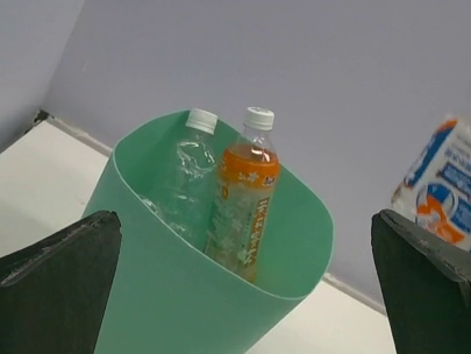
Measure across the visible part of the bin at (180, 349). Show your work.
True size ~ 18.3 cm
Edges: (96, 185), (245, 351)
Size in pixels = sqrt((245 - 96)**2 + (351 - 185)**2) = 223 px
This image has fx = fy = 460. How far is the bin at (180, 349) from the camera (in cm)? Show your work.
Depth = focal length * true size / size in pixels = 460 * 18.3 / 223 = 37.7 cm
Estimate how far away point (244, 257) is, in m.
0.490
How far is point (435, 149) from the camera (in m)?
0.275
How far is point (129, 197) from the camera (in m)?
0.332
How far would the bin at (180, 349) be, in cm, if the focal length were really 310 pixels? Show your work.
Depth = focal length * true size / size in pixels = 310 * 18.3 / 223 = 25.4 cm
